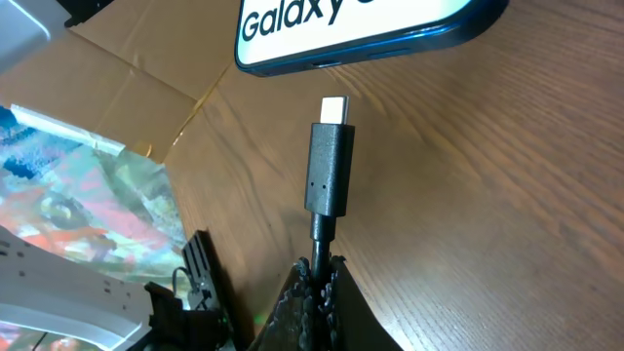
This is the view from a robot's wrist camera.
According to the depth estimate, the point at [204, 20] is 73.2 centimetres from the camera.
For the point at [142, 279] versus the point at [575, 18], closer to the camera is the point at [575, 18].
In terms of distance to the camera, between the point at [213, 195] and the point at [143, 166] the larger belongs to the point at [143, 166].
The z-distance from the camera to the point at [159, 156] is 88.4 centimetres.
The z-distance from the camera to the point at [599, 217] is 26.9 centimetres.
